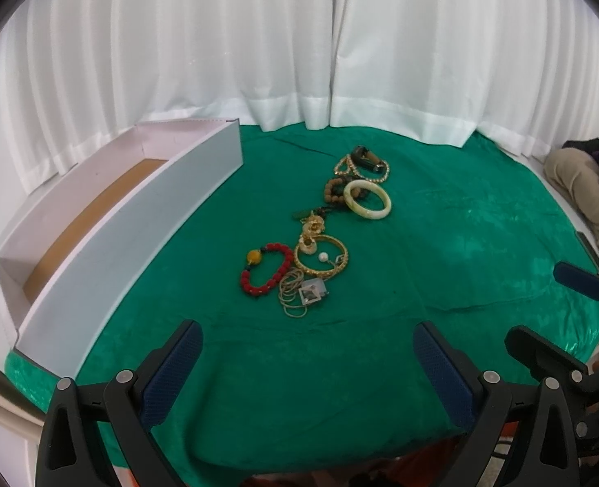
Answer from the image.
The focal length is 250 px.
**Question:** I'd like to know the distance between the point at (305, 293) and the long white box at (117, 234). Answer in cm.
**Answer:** about 23.2 centimeters

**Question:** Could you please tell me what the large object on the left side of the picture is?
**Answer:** It is a long, white, open-topped box.

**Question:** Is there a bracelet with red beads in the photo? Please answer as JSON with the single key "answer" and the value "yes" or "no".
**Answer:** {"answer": "yes"}

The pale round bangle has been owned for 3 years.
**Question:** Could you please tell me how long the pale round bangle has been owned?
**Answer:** 3 years

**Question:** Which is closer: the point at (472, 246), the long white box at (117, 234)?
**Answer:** the long white box

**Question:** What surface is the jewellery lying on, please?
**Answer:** The jewellery is lying on a green cloth.

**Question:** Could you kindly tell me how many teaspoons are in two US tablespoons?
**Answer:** Six teaspoons

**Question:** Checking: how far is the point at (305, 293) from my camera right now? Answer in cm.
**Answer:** about 26.5 centimeters

